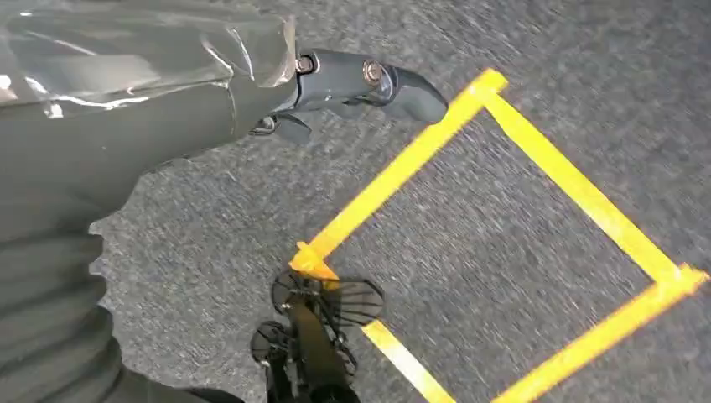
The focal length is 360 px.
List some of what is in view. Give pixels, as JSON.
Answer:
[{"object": "yellow taped square", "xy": [537, 160]}]

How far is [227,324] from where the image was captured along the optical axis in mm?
570
